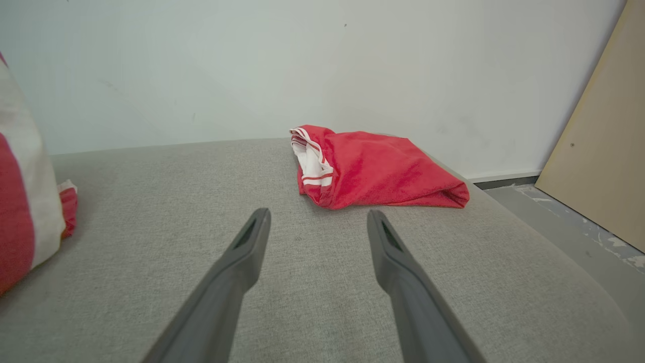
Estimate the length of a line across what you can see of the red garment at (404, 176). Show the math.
True size ≈ 19.8 cm
Edge pixels: (299, 164), (465, 184)
Size in pixels = √((465 − 299)² + (184 − 164)²) = 167 px
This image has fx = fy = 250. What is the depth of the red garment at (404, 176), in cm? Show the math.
Depth = focal length × true size / size in pixels = 250 × 19.8 / 167 = 29.6 cm
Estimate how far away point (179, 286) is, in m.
0.189
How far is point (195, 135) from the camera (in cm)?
63.2
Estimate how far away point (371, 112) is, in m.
0.708
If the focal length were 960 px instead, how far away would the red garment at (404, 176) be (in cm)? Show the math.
Depth = focal length × true size / size in pixels = 960 × 19.8 / 167 = 113.8 cm
